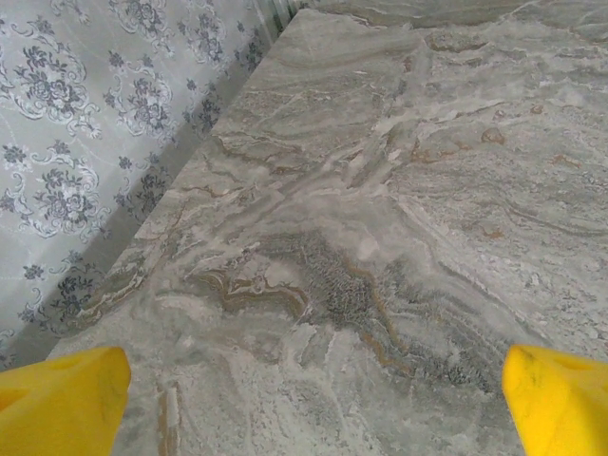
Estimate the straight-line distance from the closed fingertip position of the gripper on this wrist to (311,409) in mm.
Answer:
88

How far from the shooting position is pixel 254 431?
0.557 ft

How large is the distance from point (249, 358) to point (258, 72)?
0.297 metres

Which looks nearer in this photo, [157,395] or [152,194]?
[157,395]

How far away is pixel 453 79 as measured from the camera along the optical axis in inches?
10.95

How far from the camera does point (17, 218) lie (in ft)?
0.871

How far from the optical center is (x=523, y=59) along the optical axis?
0.267m

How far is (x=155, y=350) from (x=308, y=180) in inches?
5.64

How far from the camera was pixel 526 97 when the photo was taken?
0.244 meters

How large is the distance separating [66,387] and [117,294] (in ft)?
0.645

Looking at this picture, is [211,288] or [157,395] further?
[211,288]

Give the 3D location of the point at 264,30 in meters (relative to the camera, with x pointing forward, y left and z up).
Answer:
(0.491, 0.058, 0.262)

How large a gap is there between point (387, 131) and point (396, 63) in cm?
8.8

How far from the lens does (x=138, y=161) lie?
34.8 centimetres

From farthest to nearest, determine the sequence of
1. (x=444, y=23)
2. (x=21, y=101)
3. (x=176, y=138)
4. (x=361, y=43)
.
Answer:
(x=176, y=138)
(x=361, y=43)
(x=444, y=23)
(x=21, y=101)

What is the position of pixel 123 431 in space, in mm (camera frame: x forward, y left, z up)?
(189, 95, -104)

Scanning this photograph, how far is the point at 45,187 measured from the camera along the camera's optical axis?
279mm

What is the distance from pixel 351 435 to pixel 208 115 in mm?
366

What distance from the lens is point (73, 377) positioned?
0.075 metres

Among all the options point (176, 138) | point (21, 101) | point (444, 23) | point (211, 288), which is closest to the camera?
point (211, 288)

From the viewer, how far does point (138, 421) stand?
0.625 feet

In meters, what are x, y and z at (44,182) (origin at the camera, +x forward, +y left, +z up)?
(0.278, 0.199, 0.035)

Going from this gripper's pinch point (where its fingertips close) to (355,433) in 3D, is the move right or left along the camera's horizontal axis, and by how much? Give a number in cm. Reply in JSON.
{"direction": "right", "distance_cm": 1.9}

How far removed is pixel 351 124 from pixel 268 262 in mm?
128

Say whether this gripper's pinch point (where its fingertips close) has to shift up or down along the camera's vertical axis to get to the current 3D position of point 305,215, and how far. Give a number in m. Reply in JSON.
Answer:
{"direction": "up", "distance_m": 0.044}

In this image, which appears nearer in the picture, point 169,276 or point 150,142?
point 169,276

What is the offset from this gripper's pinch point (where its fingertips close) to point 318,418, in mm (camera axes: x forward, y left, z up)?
(72, -3, -49)
